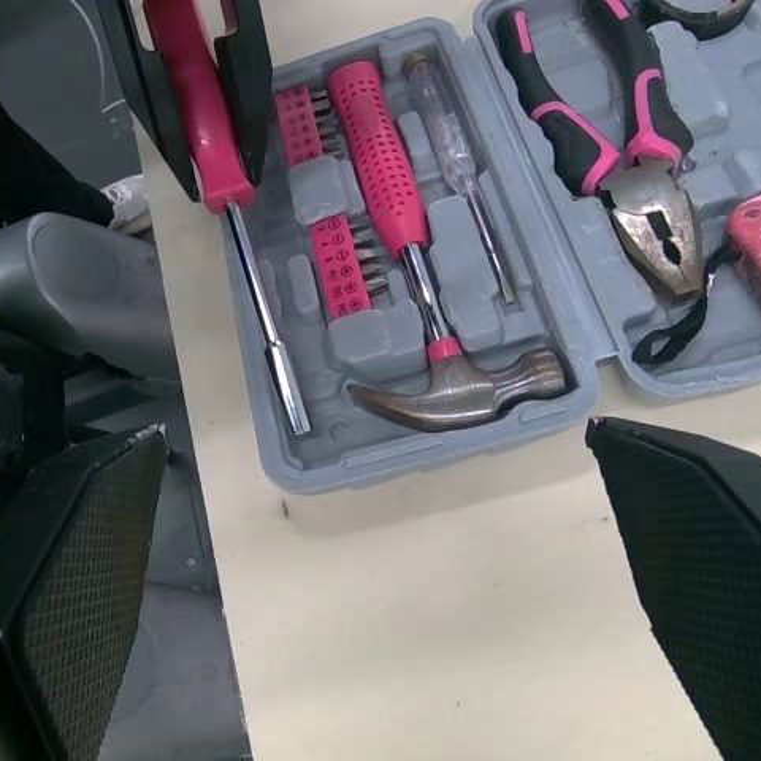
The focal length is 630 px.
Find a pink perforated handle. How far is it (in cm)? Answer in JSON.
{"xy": [387, 181], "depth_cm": 25.4}
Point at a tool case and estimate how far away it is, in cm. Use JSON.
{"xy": [744, 87], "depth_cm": 24.4}
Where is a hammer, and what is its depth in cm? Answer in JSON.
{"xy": [465, 397], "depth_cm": 21.7}
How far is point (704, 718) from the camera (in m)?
0.074
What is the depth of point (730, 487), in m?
0.068
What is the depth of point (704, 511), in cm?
7.1
